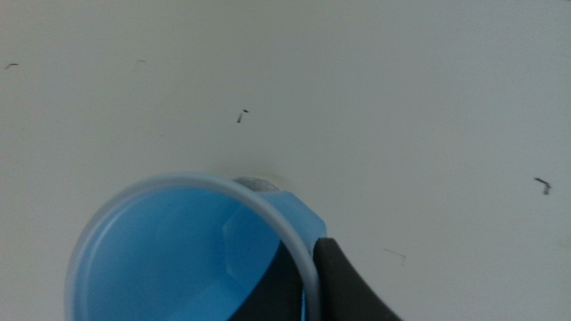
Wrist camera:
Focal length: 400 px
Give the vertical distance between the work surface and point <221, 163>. Approx. 0.000m
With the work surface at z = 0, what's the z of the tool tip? Approx. 0.157m
